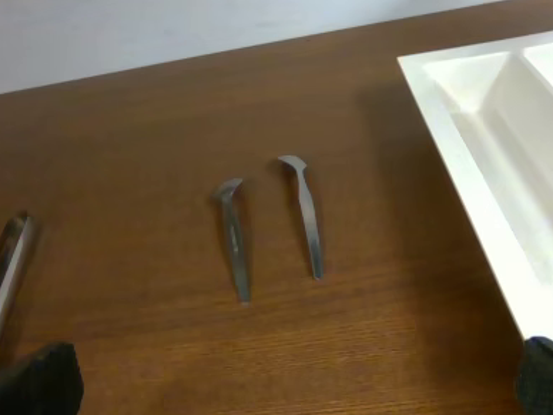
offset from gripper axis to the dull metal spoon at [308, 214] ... 0.4 centimeters to the right, then 8.5 centimeters down
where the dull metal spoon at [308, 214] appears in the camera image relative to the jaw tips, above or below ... above
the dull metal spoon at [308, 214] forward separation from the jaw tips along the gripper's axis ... 22.7 centimeters
